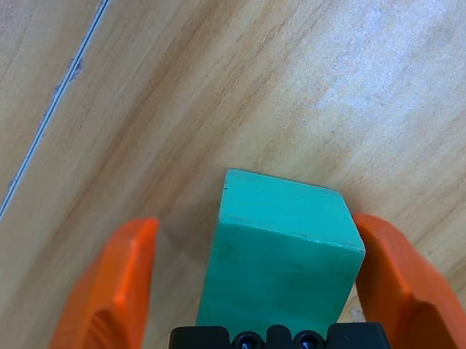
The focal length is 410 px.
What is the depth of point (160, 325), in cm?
17.6
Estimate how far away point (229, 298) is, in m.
0.12
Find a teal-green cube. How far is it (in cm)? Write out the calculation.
Location: (287, 252)
Opposite edges: (212, 249), (355, 277)
Apparent span = sqrt((355 - 212)^2 + (277 - 249)^2) = 146 px
True span: about 3.9 cm
Distance from the camera = focal length * true span / apparent span = 410 * 3.9 / 146 = 11.0 cm
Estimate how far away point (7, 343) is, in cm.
18.7
